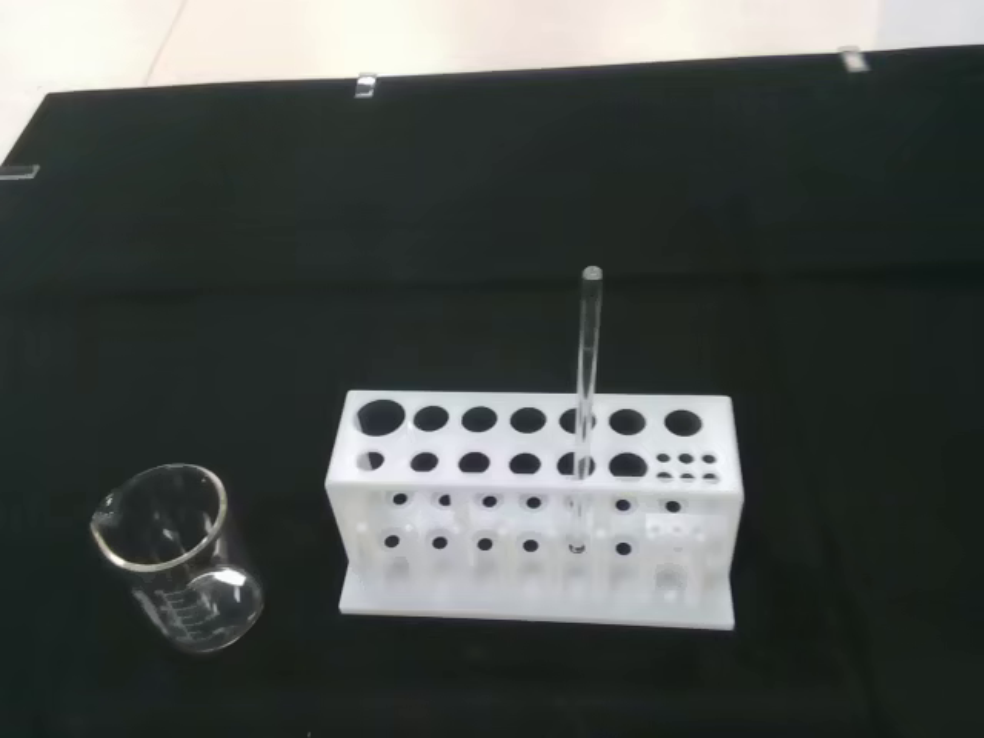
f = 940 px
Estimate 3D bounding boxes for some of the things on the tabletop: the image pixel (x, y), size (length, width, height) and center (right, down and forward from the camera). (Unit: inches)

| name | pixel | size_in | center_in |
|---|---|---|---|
| white test tube rack | [452, 505] | [8.9, 3.8, 3.6] | [1.0, 3.2, 21.7] |
| clear glass beaker | [168, 529] | [2.7, 2.6, 3.8] | [-6.8, 4.4, 21.1] |

